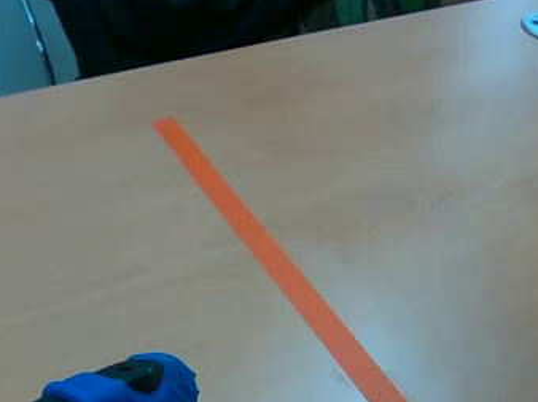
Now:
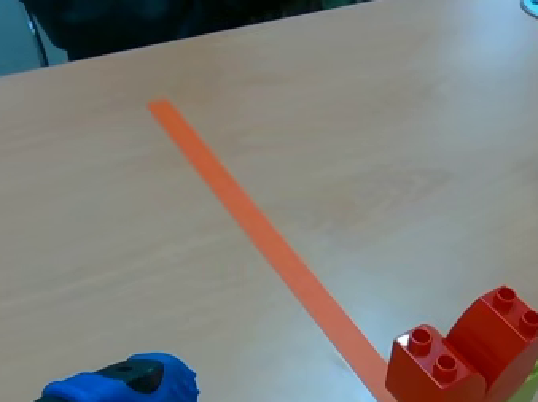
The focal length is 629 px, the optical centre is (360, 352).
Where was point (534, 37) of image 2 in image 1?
[534, 56]
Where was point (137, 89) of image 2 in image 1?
[143, 108]
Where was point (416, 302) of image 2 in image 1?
[416, 318]
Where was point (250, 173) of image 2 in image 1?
[254, 191]
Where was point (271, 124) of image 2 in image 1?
[275, 142]
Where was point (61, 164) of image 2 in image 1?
[67, 181]
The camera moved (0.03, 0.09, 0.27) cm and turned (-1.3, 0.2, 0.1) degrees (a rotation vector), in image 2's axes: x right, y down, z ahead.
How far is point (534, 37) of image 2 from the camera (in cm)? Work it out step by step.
Match in image 1: (534, 56)
Lens distortion: small
Without the rotation = (534, 56) rotated by (1.3, -0.2, -0.1) degrees = (533, 38)
Shift in x = 533 - 534 = -1 px, too small to triangulate
Depth by eye: about 61.5 cm
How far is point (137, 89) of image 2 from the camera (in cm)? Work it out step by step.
Match in image 1: (143, 108)
Lens distortion: small
Without the rotation = (143, 108) rotated by (1.3, -0.2, -0.1) degrees = (138, 92)
Shift in y = 92 - 89 = 3 px, too small to triangulate
Depth by eye: about 50.4 cm
